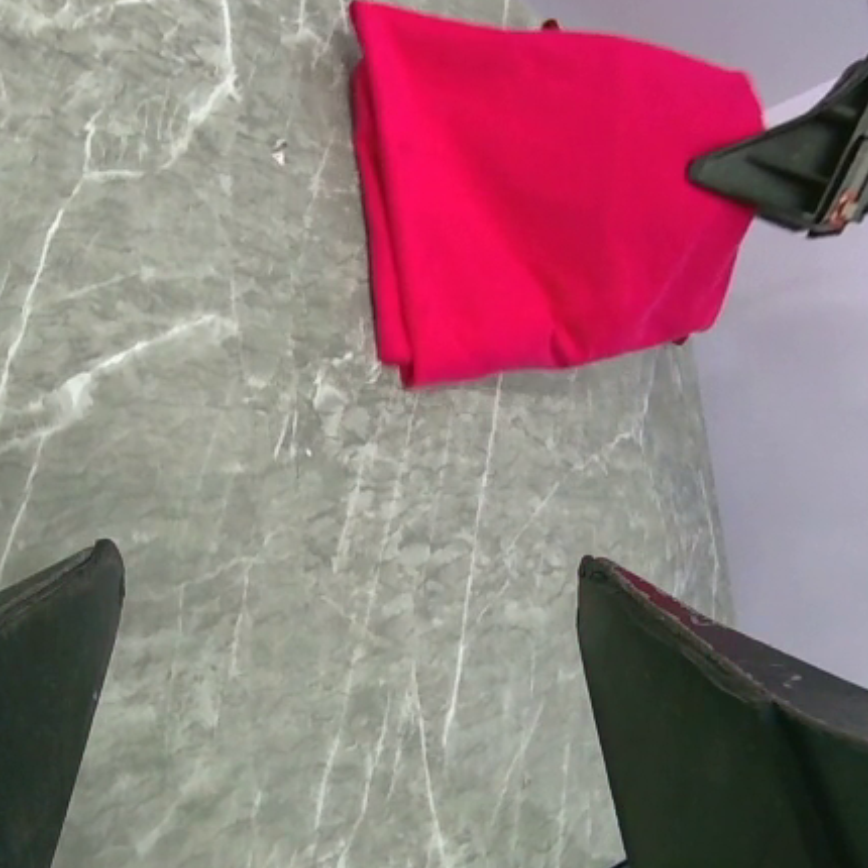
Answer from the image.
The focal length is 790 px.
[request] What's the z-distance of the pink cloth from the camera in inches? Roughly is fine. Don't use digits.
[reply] nineteen inches
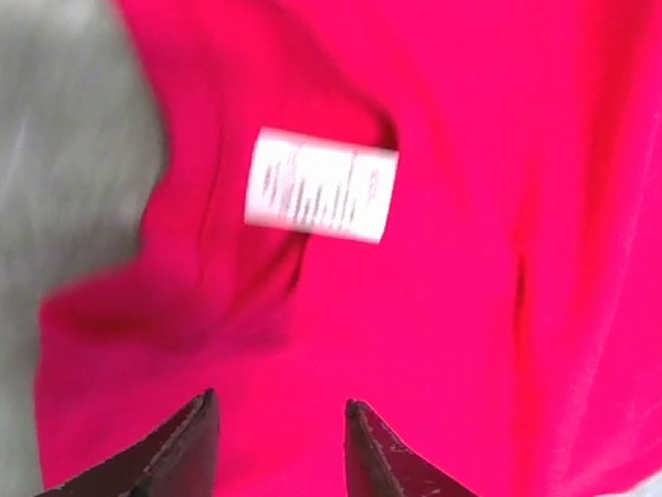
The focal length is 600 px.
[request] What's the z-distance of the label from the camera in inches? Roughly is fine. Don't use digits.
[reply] seven inches
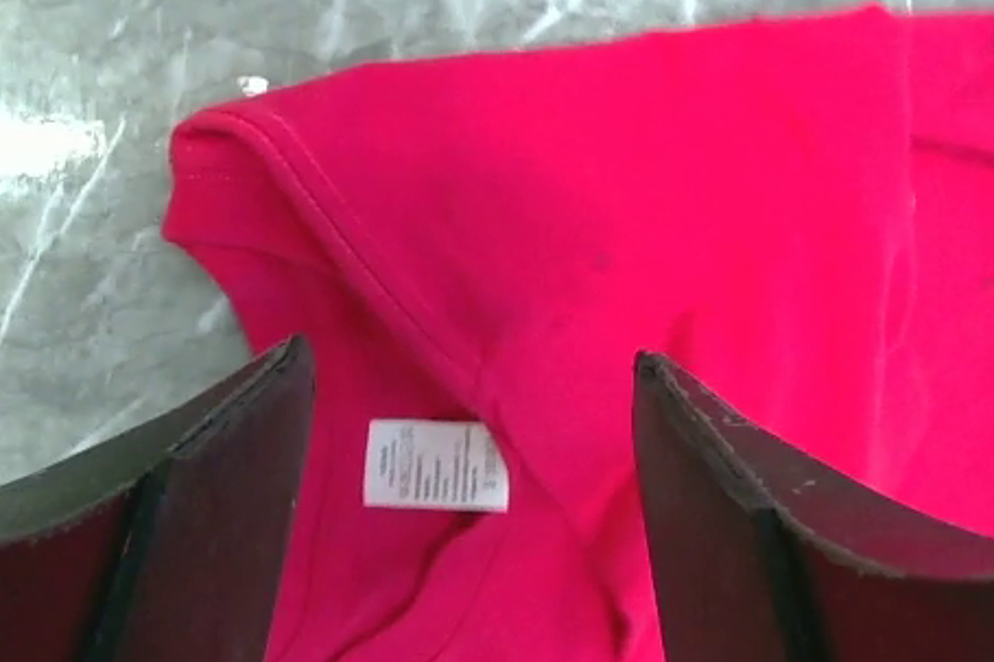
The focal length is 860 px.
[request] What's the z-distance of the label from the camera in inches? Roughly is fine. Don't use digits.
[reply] ten inches
